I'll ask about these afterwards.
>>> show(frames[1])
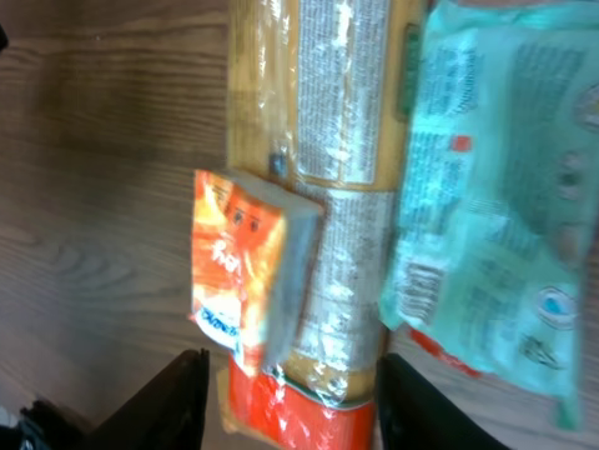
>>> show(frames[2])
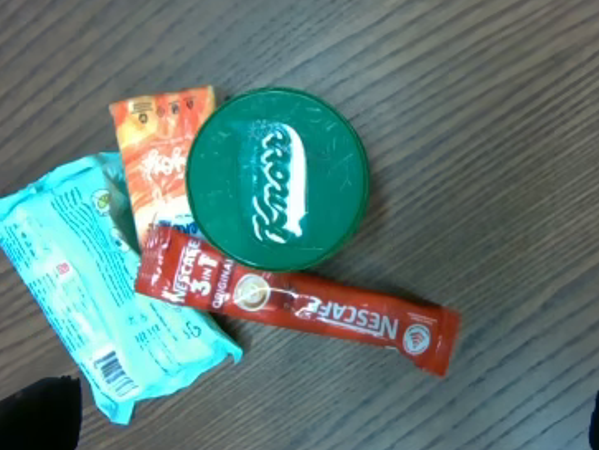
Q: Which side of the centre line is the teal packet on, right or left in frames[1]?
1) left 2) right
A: 2
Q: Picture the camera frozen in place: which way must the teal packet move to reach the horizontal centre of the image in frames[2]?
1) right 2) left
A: 1
